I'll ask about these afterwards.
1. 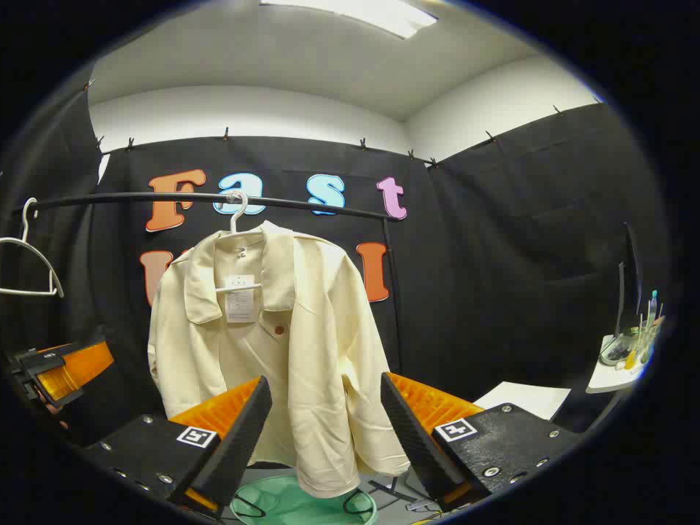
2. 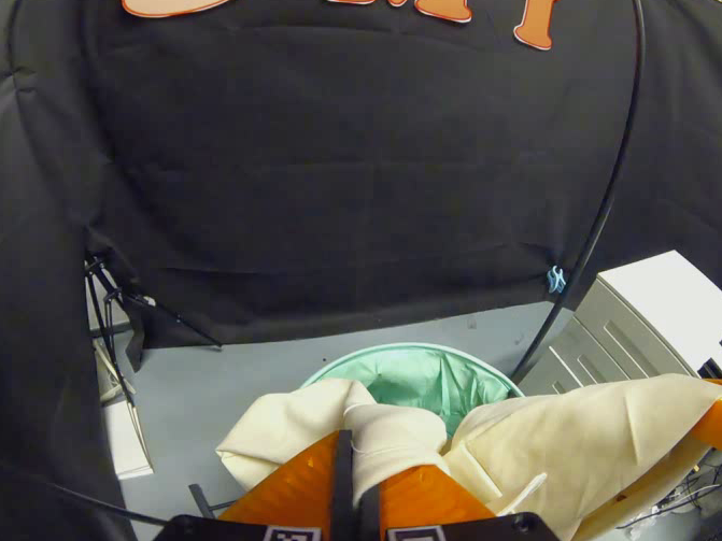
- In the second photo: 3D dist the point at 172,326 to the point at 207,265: 26.5 cm
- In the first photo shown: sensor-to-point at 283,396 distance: 33.5 cm
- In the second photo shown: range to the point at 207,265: 81.4 cm
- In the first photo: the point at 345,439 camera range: 25.5 cm
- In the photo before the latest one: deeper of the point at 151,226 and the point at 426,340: the point at 426,340
